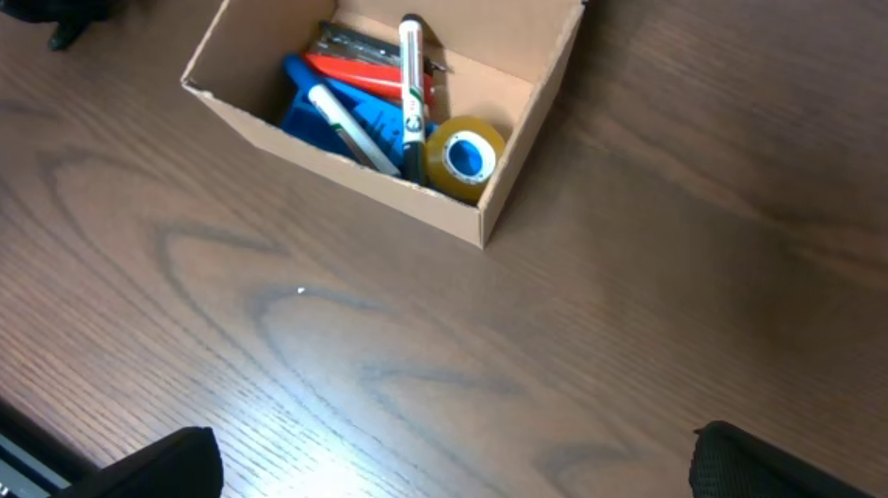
Left or right of the gripper: the box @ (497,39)? Tell me briefly.
Easy: right.

Is the tape roll less than 51 cm from where the fingers end?
Yes

how far ahead along the gripper direction is the box
[centimeters] Round it. Tell me briefly.
Around 31 cm to go.

